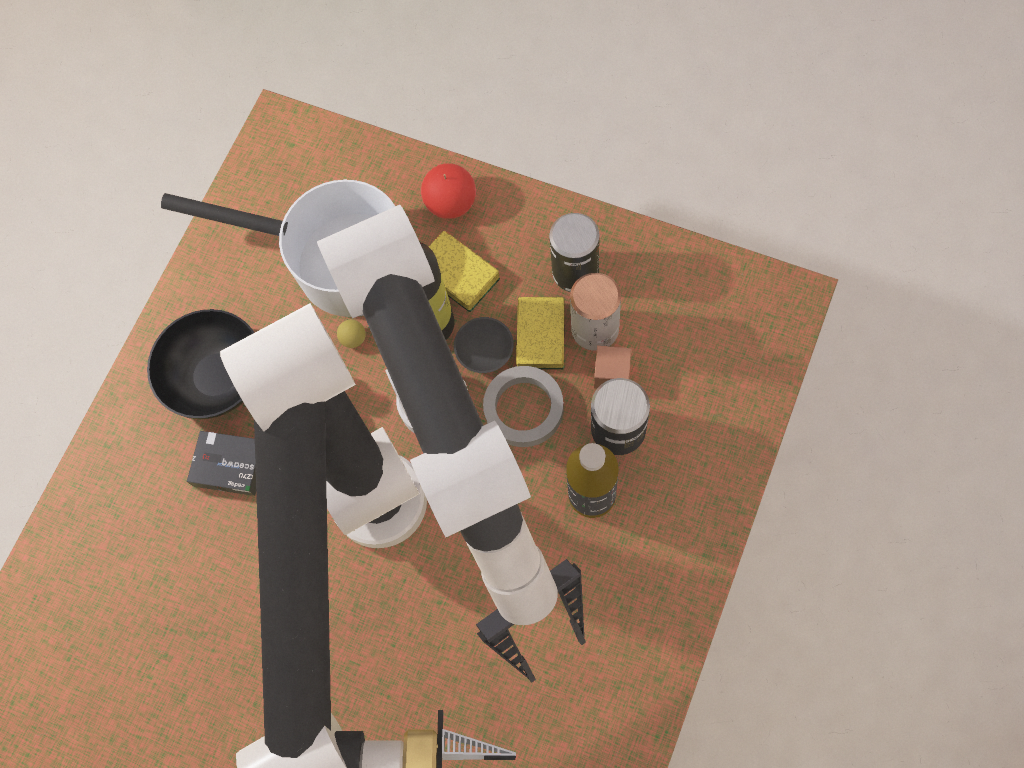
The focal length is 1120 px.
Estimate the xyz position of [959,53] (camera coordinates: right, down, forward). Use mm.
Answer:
(1046, -772, 2625)

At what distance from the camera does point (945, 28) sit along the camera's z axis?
2.649 m

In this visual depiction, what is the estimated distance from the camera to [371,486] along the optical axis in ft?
4.415

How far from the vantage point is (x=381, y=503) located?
1.365 m

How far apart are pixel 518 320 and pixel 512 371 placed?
0.075 m

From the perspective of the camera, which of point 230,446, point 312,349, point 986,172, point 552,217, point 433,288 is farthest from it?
point 986,172

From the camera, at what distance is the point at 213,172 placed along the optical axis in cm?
265.4

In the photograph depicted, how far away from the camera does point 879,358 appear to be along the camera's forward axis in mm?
2396

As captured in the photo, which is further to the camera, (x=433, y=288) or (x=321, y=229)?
(x=321, y=229)

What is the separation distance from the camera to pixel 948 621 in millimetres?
2211

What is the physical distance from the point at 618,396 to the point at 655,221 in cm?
32.6

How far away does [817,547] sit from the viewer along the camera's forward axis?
2.275m

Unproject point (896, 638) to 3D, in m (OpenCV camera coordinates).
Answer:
(0.756, 0.500, 2.207)

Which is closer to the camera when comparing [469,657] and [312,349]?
[312,349]

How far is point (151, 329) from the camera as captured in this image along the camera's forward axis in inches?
63.52

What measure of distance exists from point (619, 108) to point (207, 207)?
53.00 inches

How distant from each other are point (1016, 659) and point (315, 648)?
156.0cm
